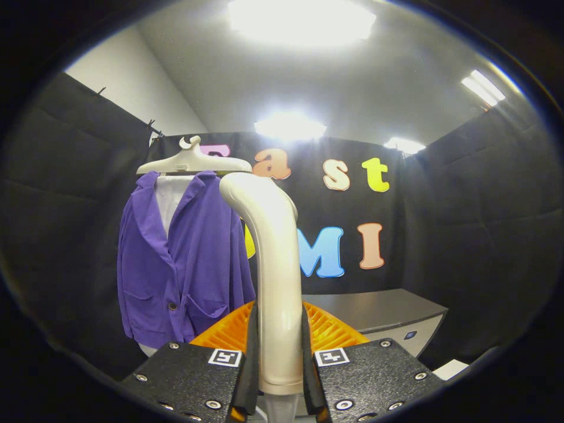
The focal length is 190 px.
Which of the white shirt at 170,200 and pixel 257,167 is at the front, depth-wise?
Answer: The white shirt at 170,200.
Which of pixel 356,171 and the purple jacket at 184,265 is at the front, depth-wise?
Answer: The purple jacket at 184,265.
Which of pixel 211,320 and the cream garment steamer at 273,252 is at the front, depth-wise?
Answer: The cream garment steamer at 273,252.
